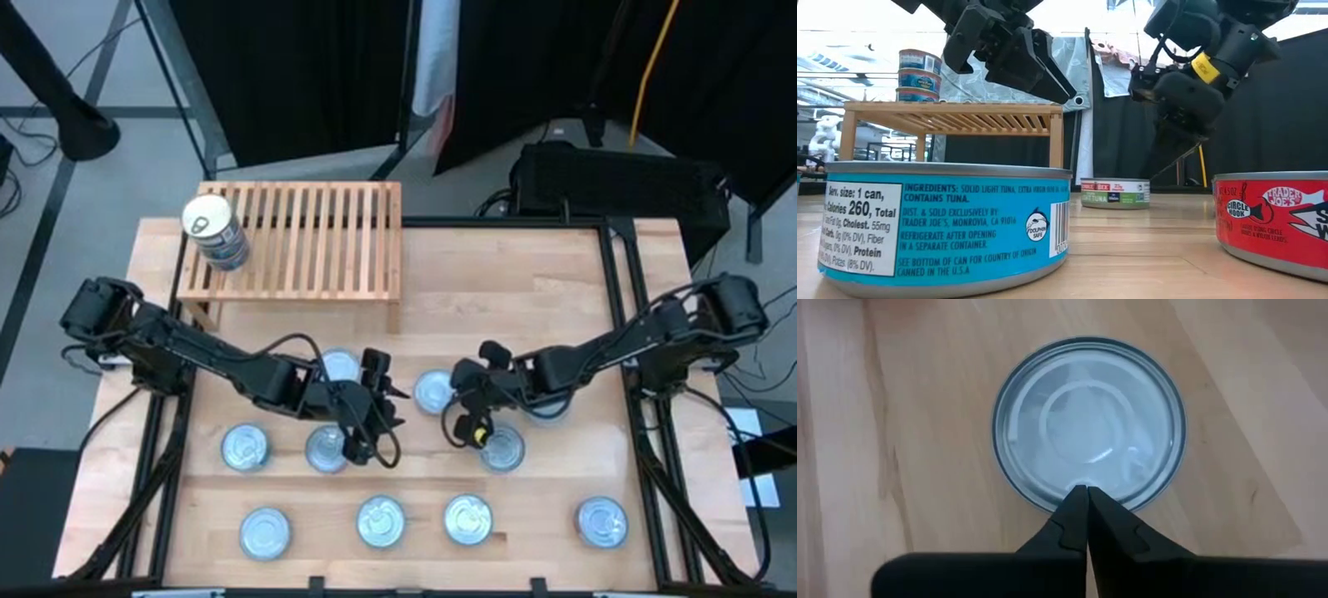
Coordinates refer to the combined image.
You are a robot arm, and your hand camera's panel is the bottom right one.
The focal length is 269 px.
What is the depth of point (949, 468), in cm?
14.6
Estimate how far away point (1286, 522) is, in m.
0.130
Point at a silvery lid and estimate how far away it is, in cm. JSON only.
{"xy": [1089, 424], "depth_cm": 11.6}
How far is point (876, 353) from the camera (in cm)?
16.5
